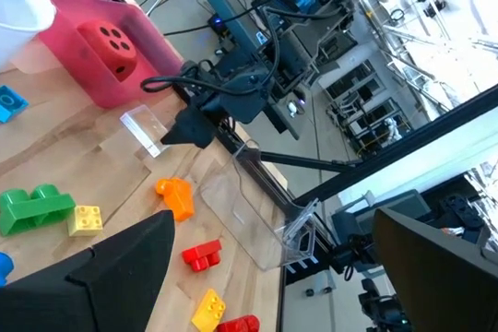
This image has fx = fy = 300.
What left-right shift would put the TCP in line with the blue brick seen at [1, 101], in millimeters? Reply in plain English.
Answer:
With respect to the gripper tips, the lateral displacement of the blue brick seen at [1, 101] is 299 mm left.
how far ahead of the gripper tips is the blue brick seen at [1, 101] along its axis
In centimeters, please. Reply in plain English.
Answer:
Depth-wise, along the approach, the blue brick seen at [1, 101] lies in front of the fingers by 25.2 cm.
